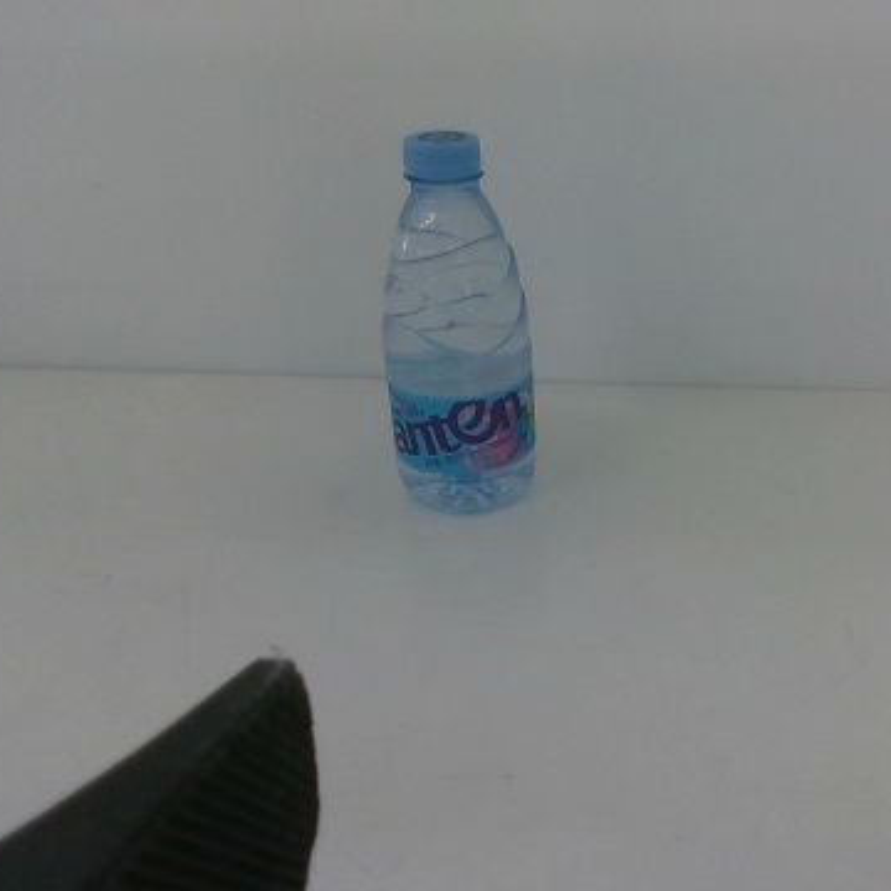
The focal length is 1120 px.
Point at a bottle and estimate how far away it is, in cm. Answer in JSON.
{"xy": [456, 332], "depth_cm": 48.0}
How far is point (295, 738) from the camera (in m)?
0.112
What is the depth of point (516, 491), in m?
0.525
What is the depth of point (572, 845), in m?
0.338
